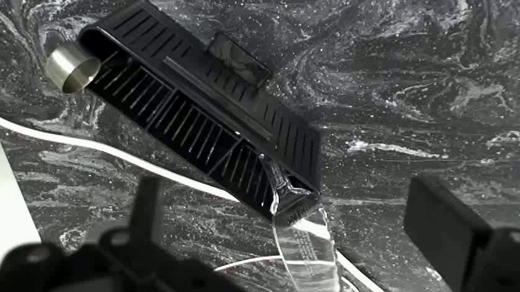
[request] If this image were displayed mirrored, would the metal cup show up on the left or right half? Answer in JSON.
[reply] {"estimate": "right"}
[request] If we cropped this photo down to only its left half, would the metal cup still be in it? Answer in JSON.
[reply] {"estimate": "yes"}
